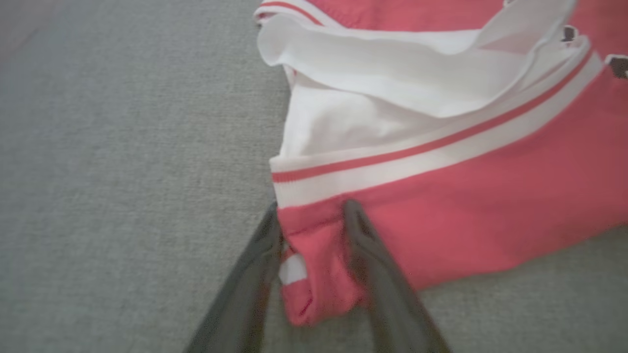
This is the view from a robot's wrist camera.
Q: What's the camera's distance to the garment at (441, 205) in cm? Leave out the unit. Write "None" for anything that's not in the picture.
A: 10.0
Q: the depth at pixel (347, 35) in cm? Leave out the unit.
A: 10.1
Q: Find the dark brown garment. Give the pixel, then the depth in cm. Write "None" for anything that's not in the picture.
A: None
